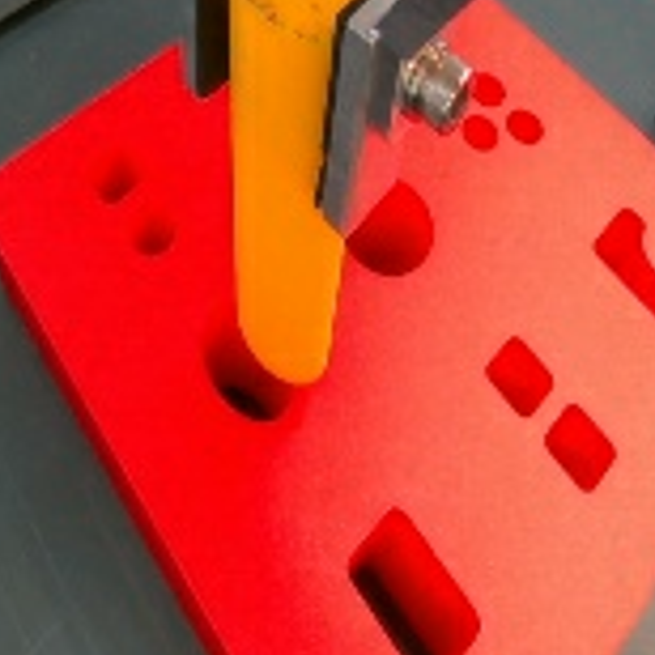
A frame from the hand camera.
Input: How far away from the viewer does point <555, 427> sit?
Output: It's about 24.7 centimeters away.
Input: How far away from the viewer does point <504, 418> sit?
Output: It's about 23.1 centimeters away.
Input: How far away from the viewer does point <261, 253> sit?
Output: It's about 16.6 centimeters away.
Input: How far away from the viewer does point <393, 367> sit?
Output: It's about 23.2 centimeters away.
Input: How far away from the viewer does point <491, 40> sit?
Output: It's about 30.1 centimeters away.
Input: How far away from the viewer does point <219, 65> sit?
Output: It's about 15.1 centimeters away.
